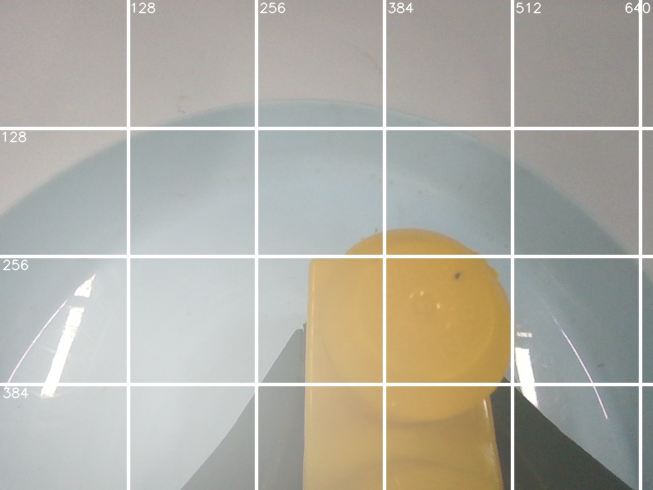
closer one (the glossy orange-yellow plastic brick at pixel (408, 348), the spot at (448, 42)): the glossy orange-yellow plastic brick at pixel (408, 348)
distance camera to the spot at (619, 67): 171 millimeters
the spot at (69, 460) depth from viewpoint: 95 millimeters
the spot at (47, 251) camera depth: 104 millimeters
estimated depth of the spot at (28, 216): 101 millimeters
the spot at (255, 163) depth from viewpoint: 123 millimeters
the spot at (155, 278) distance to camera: 113 millimeters
